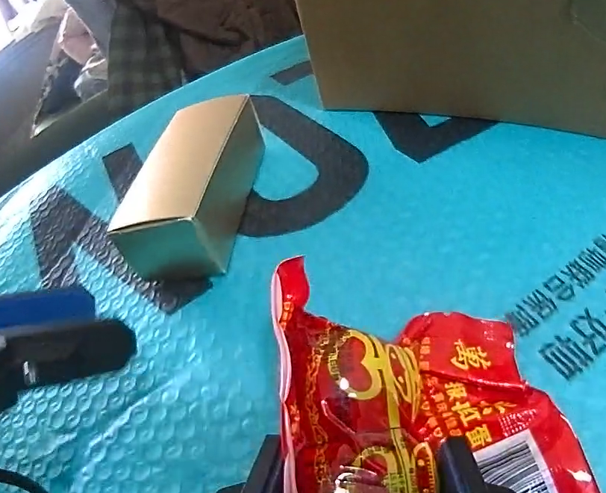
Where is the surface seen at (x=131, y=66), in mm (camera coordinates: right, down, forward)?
(-297, -315, 709)

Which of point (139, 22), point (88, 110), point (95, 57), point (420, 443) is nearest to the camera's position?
point (420, 443)

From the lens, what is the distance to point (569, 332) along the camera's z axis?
135 mm

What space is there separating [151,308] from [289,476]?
12.6cm

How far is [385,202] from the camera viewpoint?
20.3 centimetres

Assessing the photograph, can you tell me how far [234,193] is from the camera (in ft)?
0.70

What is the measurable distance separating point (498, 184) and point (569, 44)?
7.8cm

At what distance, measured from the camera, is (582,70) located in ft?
0.59

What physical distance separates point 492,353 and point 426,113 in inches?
6.36

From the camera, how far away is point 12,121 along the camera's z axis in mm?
946

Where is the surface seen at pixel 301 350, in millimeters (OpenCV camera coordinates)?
(-1, 25, 110)

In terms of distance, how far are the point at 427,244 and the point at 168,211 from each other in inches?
4.12

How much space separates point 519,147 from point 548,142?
0.02 m

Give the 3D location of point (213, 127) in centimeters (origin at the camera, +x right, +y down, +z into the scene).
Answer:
(-4.5, -5.9, 21.9)

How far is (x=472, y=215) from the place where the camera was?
0.18 metres

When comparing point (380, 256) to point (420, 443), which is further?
point (380, 256)

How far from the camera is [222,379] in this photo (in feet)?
0.53

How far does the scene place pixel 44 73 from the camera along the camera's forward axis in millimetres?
1072

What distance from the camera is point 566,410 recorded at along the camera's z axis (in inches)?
4.63

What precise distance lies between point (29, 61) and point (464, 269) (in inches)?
45.65

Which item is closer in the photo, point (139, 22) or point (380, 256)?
point (380, 256)

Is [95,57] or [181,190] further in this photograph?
[95,57]

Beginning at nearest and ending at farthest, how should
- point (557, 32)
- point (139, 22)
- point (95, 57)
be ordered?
point (557, 32) → point (139, 22) → point (95, 57)
